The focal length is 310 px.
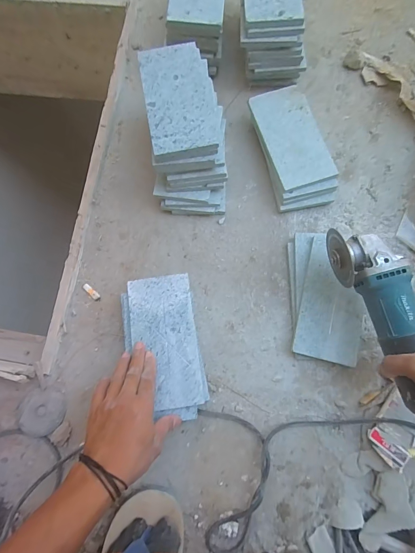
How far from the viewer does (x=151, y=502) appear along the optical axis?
0.446 metres

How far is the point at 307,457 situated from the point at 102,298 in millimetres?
419

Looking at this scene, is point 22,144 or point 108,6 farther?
point 22,144

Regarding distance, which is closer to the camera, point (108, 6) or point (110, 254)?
point (110, 254)

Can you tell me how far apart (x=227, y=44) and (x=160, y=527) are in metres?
0.870

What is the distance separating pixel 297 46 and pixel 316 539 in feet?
2.606

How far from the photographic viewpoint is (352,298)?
1.659 feet

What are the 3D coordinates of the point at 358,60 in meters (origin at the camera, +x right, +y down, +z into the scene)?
(0.305, -0.437, 0.631)

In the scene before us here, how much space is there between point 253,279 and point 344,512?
368 millimetres

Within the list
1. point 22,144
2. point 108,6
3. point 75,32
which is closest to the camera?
point 108,6

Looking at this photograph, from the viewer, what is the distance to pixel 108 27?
0.736m

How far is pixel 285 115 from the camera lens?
0.568 meters

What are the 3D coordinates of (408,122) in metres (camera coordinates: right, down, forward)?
(0.388, -0.298, 0.606)

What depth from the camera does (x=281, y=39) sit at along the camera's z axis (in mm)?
548

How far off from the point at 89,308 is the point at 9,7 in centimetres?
74.4

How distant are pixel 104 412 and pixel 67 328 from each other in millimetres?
205

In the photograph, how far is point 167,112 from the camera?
1.600 feet

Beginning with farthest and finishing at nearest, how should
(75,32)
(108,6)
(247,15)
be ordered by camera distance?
(75,32)
(108,6)
(247,15)

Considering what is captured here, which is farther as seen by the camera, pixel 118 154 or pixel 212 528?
pixel 118 154

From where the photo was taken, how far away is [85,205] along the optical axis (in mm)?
578

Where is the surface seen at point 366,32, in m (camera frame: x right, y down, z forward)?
(0.337, -0.517, 0.662)

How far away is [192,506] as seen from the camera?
457 millimetres

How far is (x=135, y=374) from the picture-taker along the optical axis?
43.5 centimetres
